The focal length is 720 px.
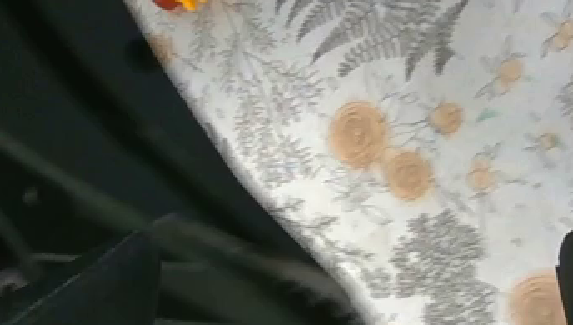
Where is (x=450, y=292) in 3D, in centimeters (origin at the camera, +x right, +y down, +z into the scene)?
(9.1, 7.2, 39.3)

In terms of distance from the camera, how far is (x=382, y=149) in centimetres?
41.9

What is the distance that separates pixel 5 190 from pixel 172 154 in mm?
43

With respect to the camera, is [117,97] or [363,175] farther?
[363,175]

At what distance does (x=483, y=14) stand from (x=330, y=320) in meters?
0.26

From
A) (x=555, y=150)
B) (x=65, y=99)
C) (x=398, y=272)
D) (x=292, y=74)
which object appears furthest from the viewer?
(x=292, y=74)

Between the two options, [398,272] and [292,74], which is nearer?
[398,272]

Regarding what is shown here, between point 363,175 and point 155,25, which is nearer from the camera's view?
point 363,175

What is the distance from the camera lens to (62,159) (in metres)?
0.16

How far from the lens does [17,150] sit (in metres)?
0.16

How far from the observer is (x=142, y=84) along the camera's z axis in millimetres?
173

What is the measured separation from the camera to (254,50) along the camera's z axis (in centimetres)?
47.5

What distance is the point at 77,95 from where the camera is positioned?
0.17 meters

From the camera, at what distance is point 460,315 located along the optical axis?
389 mm

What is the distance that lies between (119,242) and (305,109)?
0.32 m

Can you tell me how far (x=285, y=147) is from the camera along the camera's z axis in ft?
1.51

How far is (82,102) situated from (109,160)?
0.02 m

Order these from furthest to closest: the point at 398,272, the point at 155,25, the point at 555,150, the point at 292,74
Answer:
1. the point at 155,25
2. the point at 292,74
3. the point at 398,272
4. the point at 555,150

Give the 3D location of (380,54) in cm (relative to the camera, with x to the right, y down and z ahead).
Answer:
(5.6, -6.4, 42.0)

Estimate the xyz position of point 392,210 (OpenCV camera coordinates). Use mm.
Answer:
(62, 28, 415)

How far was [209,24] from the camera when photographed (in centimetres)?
49.8

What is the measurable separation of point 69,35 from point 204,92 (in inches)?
13.26

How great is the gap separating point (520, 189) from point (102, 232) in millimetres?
249
